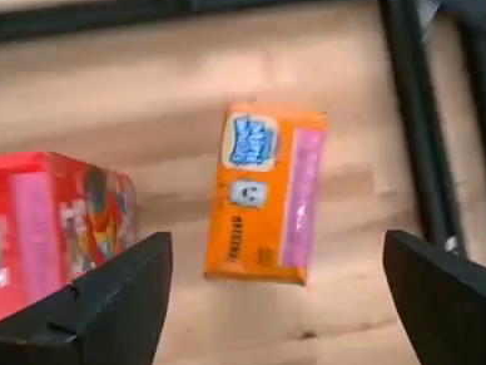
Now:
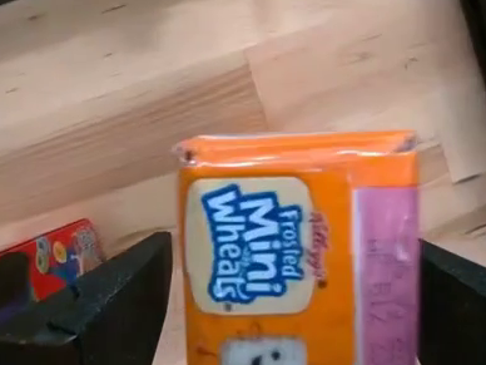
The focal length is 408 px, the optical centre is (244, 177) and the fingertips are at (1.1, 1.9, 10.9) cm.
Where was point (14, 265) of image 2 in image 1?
[99, 176]
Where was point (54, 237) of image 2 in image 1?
[116, 176]
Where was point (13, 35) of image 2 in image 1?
[104, 52]
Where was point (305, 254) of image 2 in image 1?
[272, 148]
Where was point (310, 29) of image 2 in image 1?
[295, 83]
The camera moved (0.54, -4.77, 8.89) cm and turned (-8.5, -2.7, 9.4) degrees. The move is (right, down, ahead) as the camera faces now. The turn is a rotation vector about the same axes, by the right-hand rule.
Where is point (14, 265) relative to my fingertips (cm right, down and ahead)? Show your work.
Same point in image 1: (99, 176)
Lens distortion: small
Corrected for the turn = (99, 176) rotated by (8.5, 2.7, -9.4) degrees = (116, 138)
Disparity in y = 138 − 265 = -127 px
Pixels from centre = 138 − 177 = -39 px
Depth = (focal length × move down − pixels from centre × move ahead) / disparity = (408 × (-4.77) − (-39) × 8.89) / (-127) = (-1946.16 − (-346.71)) / (-127) = -1599.45 / (-127) = 12.6 cm
Right of the camera = (x − centre x) × depth / focal length = (14 − 244) × 12.6 / 408 = -7.1 cm
Down from the camera = (y − centre y) × depth / focal length = (265 − 177) × 12.6 / 408 = 2.7 cm
Offset = (right, down, depth) − fingertips = (-7.1, 2.7, 12.6) − (1.1, 1.9, 10.9) = (-8.2, 0.8, 1.7) cm
Between the fingers? no
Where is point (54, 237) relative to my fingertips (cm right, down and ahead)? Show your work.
Same point in image 1: (116, 176)
Lens distortion: small
Corrected for the turn = (116, 176) rotated by (8.5, 2.7, -9.4) degrees = (132, 135)
Disparity in y = 135 − 237 = -102 px
Pixels from centre = 135 − 177 = -42 px
Depth = (focal length × move down − pixels from centre × move ahead) / disparity = (408 × (-4.77) − (-42) × 8.89) / (-102) = (-1946.16 − (-373.38)) / (-102) = -1572.78 / (-102) = 15.4 cm
Right of the camera = (x − centre x) × depth / focal length = (54 − 244) × 15.4 / 408 = -7.2 cm
Down from the camera = (y − centre y) × depth / focal length = (237 − 177) × 15.4 / 408 = 2.3 cm
Offset = (right, down, depth) − fingertips = (-7.2, 2.3, 15.4) − (1.1, 1.9, 10.9) = (-8.3, 0.4, 4.5) cm
Between the fingers? no
